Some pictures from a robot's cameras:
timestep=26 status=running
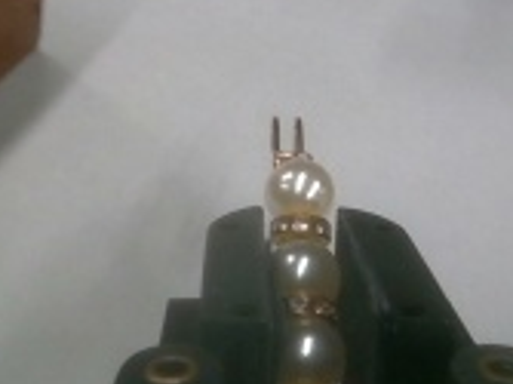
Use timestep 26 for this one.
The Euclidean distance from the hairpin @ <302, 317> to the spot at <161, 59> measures 102 mm.
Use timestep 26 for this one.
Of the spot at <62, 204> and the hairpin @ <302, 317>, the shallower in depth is the hairpin @ <302, 317>.
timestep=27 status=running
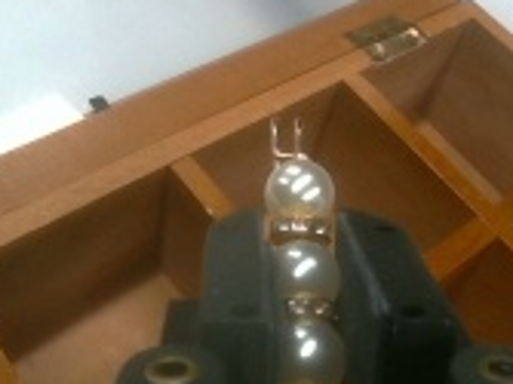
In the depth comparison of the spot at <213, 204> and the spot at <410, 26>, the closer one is the spot at <213, 204>.
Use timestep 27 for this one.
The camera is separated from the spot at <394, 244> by 95 mm.
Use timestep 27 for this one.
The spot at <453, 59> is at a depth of 245 mm.
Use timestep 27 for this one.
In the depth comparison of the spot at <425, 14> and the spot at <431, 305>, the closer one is the spot at <431, 305>.
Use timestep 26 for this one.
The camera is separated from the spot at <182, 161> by 155 mm.
